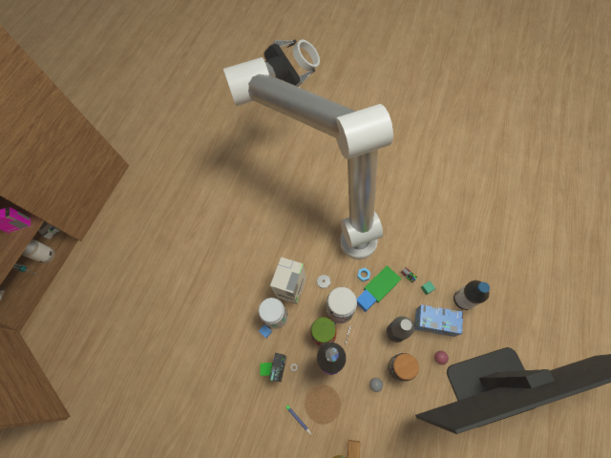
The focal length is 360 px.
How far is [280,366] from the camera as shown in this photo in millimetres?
1016

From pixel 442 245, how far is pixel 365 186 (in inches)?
18.73

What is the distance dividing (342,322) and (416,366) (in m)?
0.244

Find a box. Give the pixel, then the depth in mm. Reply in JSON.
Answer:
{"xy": [383, 283], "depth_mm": 1154}

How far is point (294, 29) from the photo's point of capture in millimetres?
1679

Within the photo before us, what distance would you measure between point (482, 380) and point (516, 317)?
0.776ft

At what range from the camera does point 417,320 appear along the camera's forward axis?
108.8 cm

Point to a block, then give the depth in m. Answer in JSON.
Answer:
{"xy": [366, 301], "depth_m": 1.114}

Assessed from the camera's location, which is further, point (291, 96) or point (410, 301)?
point (410, 301)

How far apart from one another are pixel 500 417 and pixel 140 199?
4.242 ft

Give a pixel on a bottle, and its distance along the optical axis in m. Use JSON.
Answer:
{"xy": [400, 329], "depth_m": 0.992}

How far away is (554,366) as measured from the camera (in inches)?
41.35

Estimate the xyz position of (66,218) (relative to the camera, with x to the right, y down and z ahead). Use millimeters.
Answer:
(-809, -37, 1209)

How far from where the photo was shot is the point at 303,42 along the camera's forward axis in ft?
3.656

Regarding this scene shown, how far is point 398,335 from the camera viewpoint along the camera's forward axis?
1.005 m

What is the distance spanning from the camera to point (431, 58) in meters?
1.555

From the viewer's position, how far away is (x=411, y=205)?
1283 millimetres

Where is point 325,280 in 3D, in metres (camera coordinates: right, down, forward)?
(0.065, 0.169, 1.183)

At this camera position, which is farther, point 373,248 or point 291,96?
point 373,248

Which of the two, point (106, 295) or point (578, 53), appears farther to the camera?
point (578, 53)

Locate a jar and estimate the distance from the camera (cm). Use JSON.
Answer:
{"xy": [273, 313], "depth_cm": 103.5}
